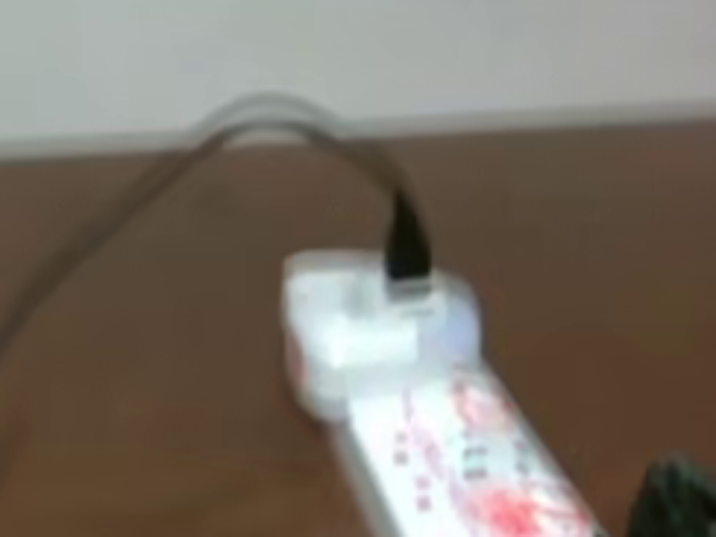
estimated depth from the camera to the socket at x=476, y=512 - 33.1 cm
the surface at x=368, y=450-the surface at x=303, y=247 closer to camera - the surface at x=368, y=450
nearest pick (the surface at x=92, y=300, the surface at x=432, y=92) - the surface at x=92, y=300
